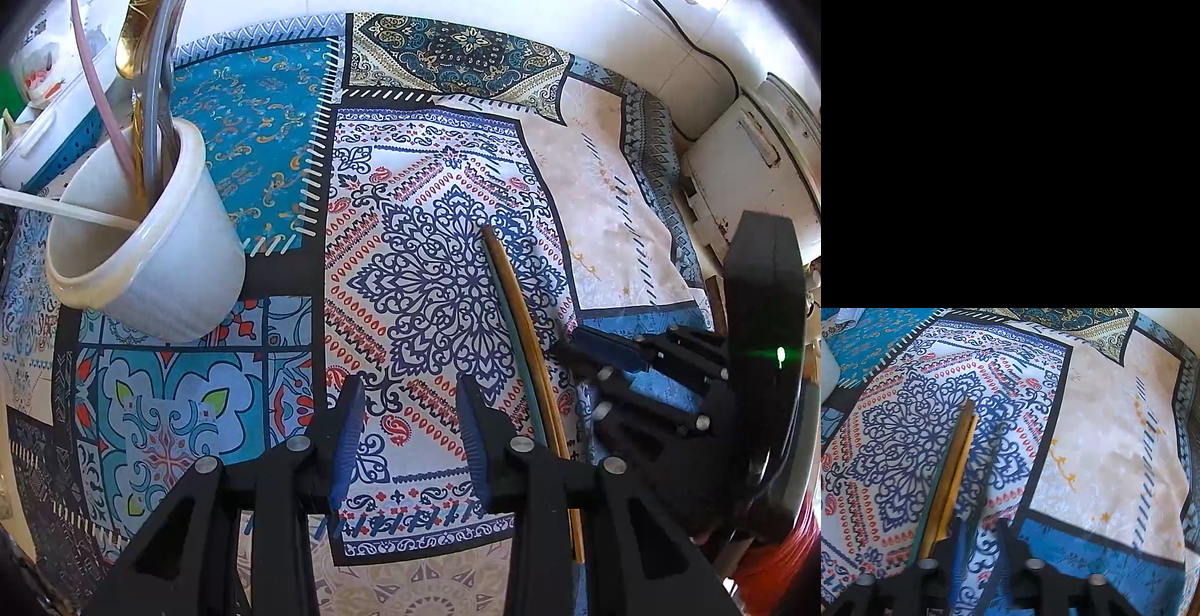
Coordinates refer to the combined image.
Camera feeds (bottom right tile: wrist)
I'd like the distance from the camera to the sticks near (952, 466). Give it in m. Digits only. 0.134
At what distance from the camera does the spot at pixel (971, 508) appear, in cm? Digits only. 12.9
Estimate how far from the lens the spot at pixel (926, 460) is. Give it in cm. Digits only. 13.7
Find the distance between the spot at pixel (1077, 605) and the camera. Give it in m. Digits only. 0.063
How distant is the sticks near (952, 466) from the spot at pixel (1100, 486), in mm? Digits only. 112
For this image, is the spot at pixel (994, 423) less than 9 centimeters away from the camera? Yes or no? No.
